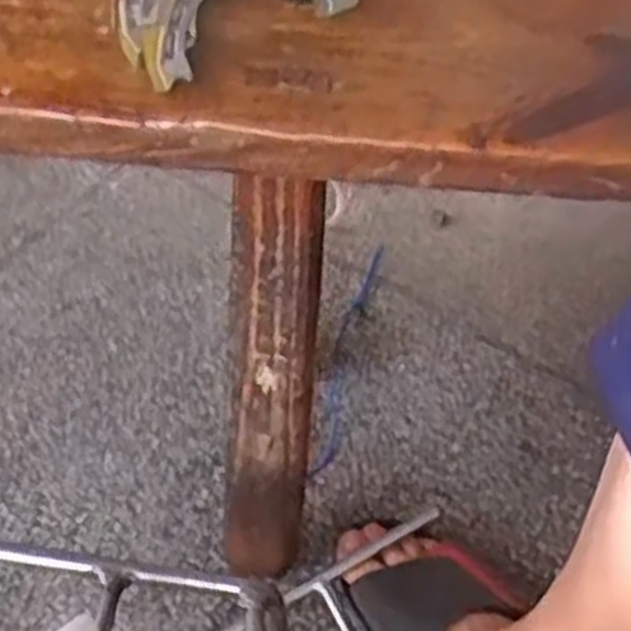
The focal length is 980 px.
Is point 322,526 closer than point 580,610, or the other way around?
point 580,610

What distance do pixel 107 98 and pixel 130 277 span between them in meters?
0.481

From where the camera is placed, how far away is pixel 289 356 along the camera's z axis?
0.526 metres

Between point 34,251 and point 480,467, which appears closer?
point 480,467

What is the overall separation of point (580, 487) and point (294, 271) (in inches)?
15.94

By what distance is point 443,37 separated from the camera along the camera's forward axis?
1.475 feet

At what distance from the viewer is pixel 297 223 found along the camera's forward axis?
0.453 m

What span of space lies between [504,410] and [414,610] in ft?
0.757

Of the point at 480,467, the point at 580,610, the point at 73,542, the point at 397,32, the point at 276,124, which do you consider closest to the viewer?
the point at 276,124

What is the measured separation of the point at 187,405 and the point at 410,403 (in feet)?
0.600

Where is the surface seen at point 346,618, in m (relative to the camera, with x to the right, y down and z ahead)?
(0.021, 0.206, 0.684)

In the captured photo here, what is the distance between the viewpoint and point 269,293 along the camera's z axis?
490 millimetres

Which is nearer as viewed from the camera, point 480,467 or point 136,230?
point 480,467

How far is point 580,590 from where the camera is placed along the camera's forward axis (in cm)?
50.3

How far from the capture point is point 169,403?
799 millimetres

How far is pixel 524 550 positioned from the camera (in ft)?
2.455

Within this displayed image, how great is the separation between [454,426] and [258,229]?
40.1cm

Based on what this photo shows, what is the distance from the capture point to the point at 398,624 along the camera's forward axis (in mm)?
656

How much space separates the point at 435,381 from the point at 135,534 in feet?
0.919

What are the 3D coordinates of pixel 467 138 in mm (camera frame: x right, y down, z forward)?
(63, -74, 412)

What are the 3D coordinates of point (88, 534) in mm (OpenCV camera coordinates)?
(-165, 158, 714)

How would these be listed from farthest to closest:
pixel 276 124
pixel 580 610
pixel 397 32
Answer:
pixel 580 610 > pixel 397 32 > pixel 276 124

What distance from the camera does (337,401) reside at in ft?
2.661
